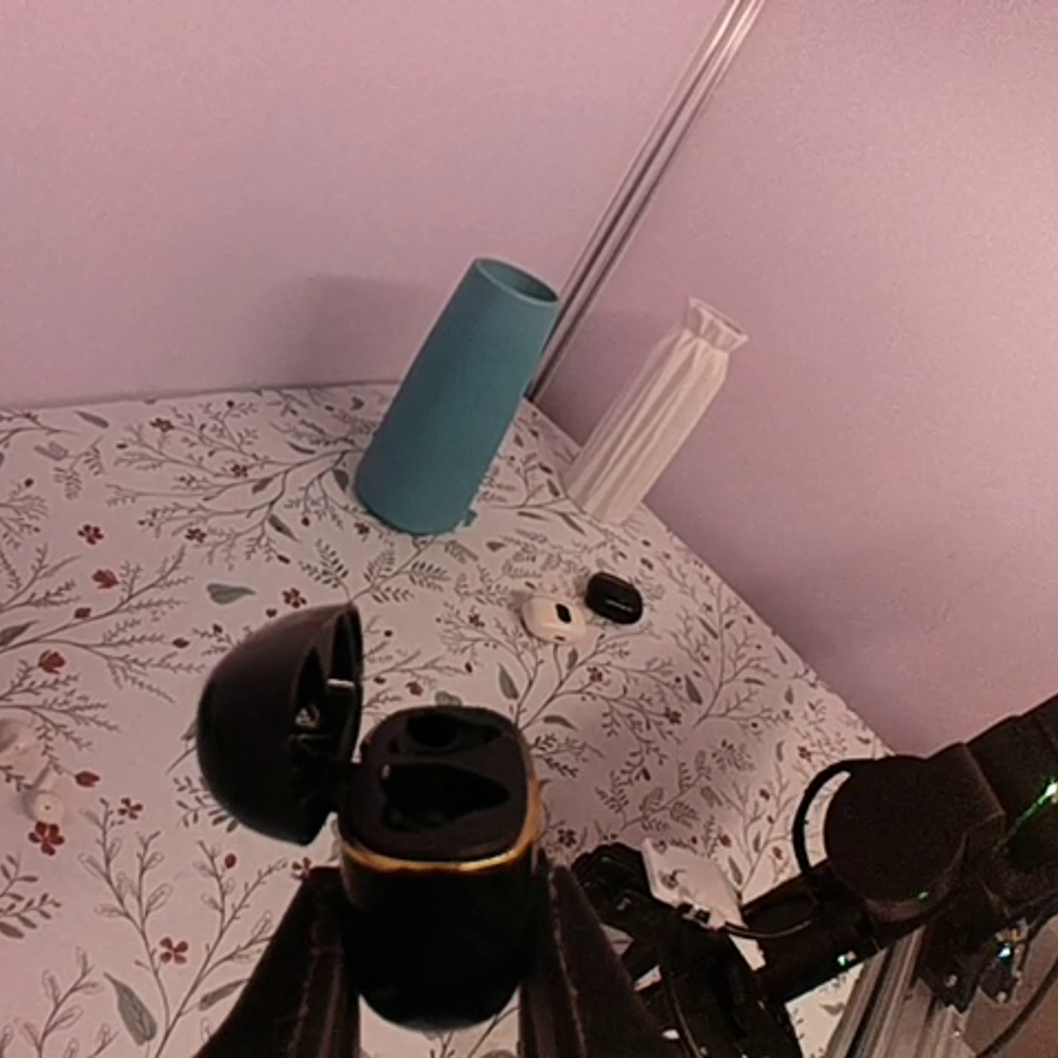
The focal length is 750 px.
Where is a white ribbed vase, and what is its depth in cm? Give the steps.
Location: (660, 406)
Edges: (624, 392), (687, 437)
Apparent size = √((687 − 624)² + (437 − 392)²) = 77 px
True size ≈ 7.6 cm
Distance = focal length × true size ÷ apparent size = 750 × 7.6 ÷ 77 = 74.0 cm
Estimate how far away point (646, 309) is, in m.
0.86
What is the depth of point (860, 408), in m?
0.71
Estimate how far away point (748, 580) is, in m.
0.83
